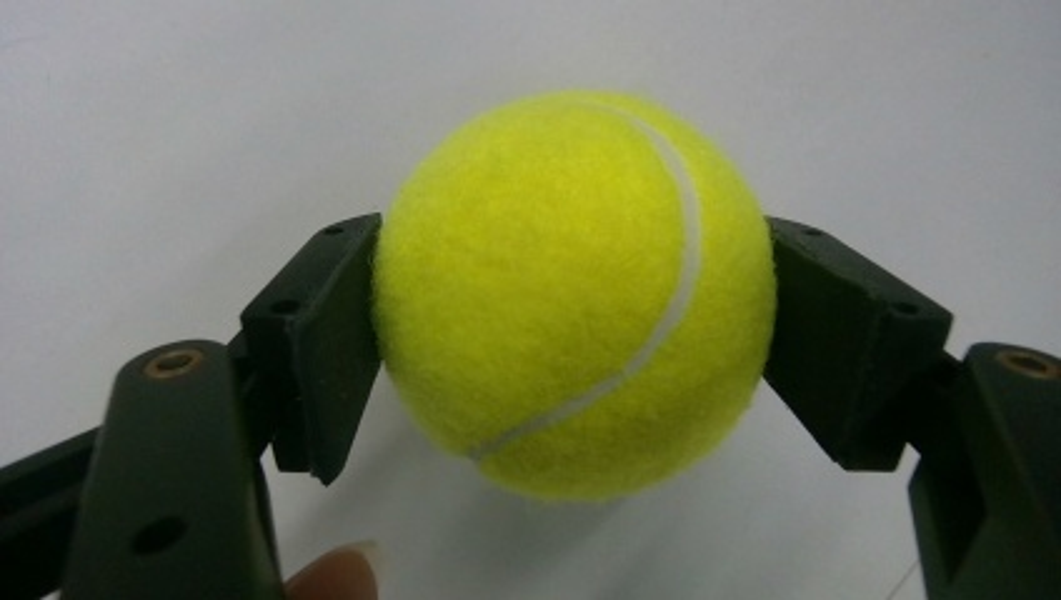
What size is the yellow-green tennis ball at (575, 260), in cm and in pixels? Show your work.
Physical size ≈ 6.9 cm
Opposite edges: (575, 93), (575, 498)
Size in pixels = 498 − 93 = 405 px
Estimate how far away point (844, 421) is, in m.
0.082
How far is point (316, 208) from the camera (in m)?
0.140
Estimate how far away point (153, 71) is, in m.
0.144
